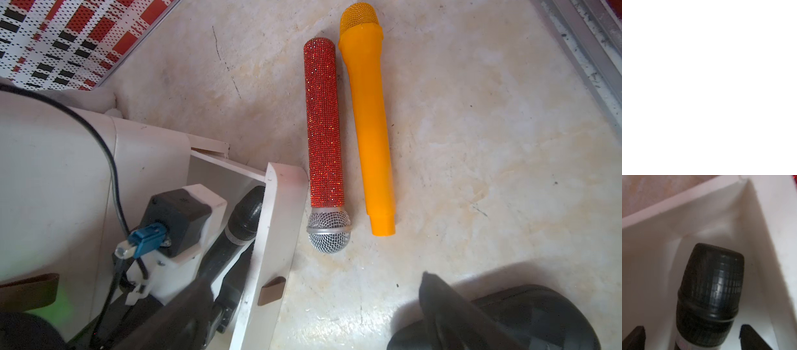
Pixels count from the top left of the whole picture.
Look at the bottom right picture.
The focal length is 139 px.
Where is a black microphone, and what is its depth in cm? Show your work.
Pixel: (708, 290)
Endpoints: (676, 309), (734, 319)
Size in pixels = √((734 − 676)² + (319 − 309)²) = 59 px
True size ≈ 3.7 cm
Depth = focal length × true size ÷ size in pixels = 139 × 3.7 ÷ 59 = 8.7 cm
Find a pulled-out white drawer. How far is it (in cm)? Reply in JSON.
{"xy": [776, 238], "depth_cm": 5.6}
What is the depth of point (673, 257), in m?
0.14
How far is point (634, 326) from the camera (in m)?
0.15
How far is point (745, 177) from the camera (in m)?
0.06
